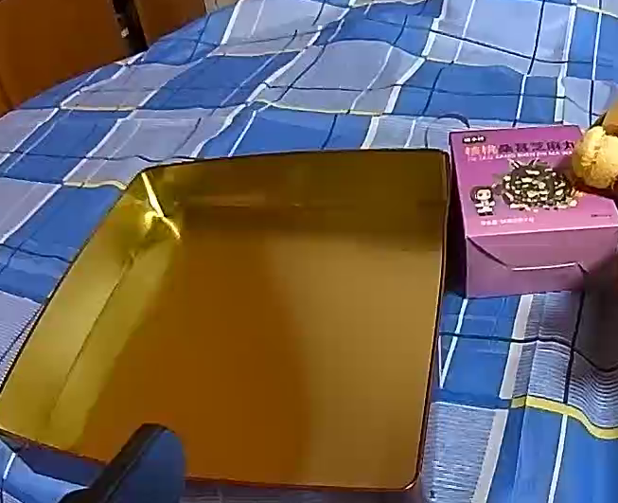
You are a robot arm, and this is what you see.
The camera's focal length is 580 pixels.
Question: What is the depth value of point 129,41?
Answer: about 1307 mm

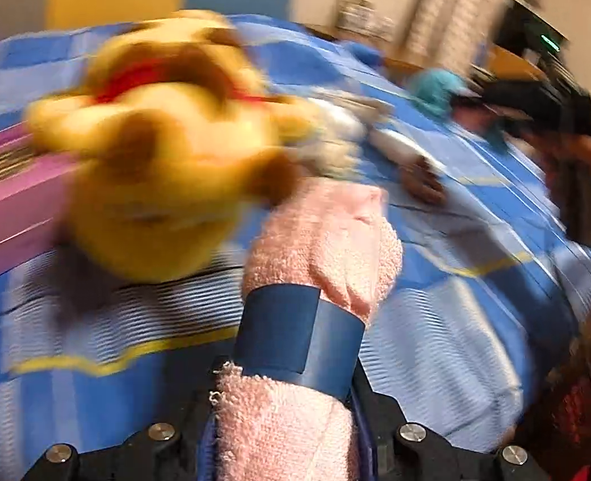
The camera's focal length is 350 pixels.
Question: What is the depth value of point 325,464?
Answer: about 75 mm

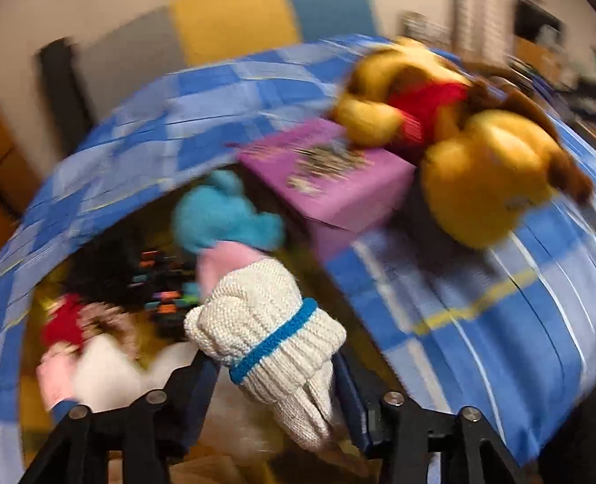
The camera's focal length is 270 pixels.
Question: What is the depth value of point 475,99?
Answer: about 163 mm

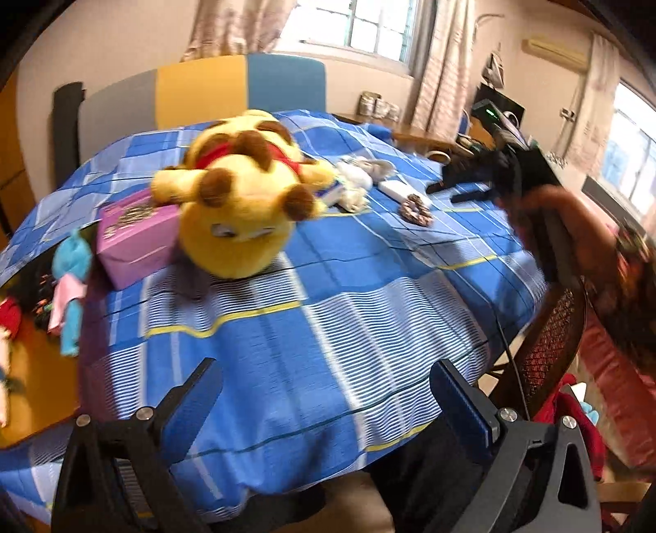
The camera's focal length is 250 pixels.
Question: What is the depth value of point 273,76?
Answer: about 771 mm

